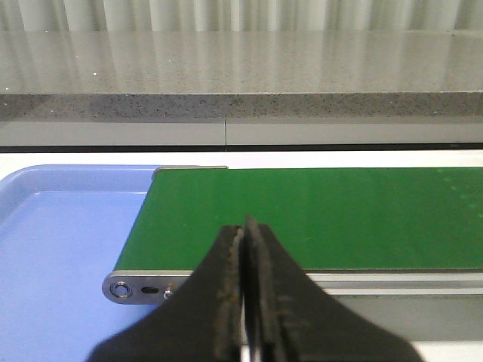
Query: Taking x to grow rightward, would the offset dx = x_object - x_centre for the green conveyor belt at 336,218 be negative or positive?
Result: positive
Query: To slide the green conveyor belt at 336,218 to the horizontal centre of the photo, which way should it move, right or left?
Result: left
